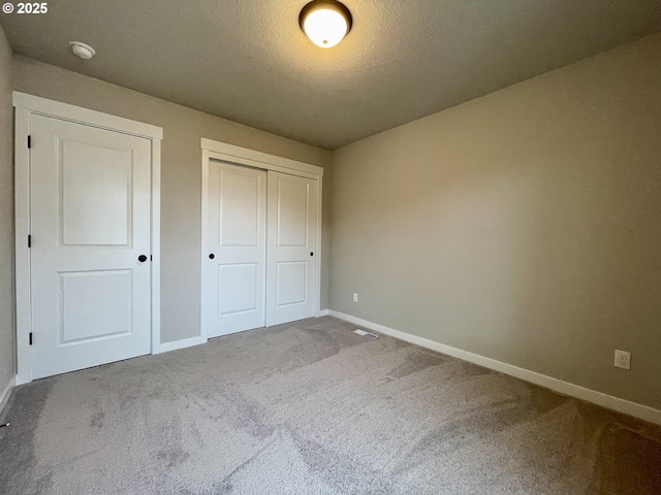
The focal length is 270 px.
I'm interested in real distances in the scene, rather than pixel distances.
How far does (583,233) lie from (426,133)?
1681 mm

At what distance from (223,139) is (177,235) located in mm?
1176

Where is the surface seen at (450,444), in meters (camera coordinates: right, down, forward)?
(0.66, 1.09, 1.51)

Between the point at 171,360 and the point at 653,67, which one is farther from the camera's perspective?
the point at 171,360

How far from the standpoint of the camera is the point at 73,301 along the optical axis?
2.28 metres

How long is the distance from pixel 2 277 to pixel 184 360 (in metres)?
1.38

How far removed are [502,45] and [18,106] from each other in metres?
3.49

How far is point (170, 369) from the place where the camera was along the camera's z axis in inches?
91.8

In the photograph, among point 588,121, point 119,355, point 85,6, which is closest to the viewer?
point 85,6

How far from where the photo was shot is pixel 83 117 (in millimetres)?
2254

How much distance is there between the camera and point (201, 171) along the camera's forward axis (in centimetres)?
291

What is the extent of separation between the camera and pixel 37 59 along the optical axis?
6.77 feet

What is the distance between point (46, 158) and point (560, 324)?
419 centimetres

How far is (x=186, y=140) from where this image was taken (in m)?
2.79

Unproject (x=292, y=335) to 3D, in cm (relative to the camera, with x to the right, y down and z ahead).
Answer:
(-44, 103, 320)

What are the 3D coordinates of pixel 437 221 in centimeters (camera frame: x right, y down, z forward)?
(112, -27, 285)

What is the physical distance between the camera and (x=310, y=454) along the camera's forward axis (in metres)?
1.42

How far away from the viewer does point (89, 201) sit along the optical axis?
2305 millimetres

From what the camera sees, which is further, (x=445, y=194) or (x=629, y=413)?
(x=445, y=194)

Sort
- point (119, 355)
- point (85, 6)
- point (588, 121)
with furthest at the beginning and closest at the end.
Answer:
1. point (119, 355)
2. point (588, 121)
3. point (85, 6)

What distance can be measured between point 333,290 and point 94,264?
277 centimetres

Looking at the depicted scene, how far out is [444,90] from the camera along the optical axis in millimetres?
2408
